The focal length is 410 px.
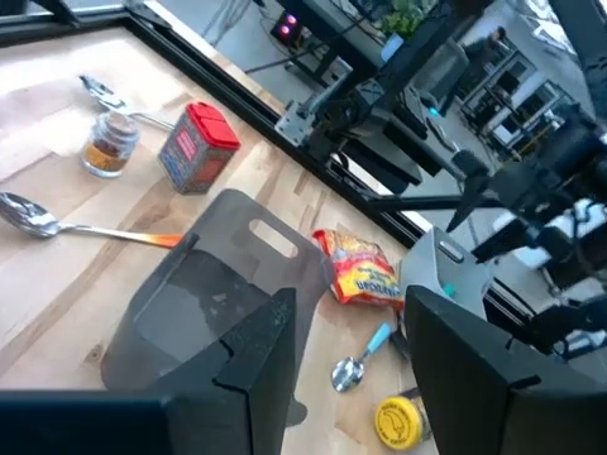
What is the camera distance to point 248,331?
7.8 cm

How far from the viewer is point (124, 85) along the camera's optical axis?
54.7 centimetres

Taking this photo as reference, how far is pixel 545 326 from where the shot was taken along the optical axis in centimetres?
82.2

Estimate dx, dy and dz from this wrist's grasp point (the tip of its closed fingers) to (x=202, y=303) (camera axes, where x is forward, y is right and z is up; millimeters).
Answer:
(278, -108, -52)

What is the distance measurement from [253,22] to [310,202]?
364.6cm

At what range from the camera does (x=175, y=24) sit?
2.435 feet

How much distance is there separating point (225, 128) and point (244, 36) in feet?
10.830

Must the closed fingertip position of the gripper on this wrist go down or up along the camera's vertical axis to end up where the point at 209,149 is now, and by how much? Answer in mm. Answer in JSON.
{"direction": "up", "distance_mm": 103}

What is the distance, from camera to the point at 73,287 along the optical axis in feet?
1.058

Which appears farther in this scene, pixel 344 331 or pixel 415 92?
pixel 415 92

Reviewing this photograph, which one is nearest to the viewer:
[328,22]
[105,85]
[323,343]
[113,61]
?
[323,343]

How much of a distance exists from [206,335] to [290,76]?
3.196 m

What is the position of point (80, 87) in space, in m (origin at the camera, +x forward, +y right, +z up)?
(0.486, -0.261, 0.164)

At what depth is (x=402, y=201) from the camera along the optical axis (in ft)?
2.398

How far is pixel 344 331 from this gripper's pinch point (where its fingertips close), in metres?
0.396

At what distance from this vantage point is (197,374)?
0.063 metres

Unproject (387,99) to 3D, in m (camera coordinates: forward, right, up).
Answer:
(0.632, 0.131, 0.199)

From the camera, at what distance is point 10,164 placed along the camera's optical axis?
0.360m

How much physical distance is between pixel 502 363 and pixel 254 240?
1.197 ft

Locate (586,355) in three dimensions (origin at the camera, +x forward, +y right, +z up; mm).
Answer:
(1787, 1276, -579)

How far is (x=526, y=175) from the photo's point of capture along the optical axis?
481 millimetres

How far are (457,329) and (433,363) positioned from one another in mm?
13

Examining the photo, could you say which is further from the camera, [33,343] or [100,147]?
[100,147]

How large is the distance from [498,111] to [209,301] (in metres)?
5.006

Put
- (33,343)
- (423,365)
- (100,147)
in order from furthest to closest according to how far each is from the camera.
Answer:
(100,147) → (33,343) → (423,365)

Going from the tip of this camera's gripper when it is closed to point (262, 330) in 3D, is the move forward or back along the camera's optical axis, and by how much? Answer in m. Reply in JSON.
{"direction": "back", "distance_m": 0.030}
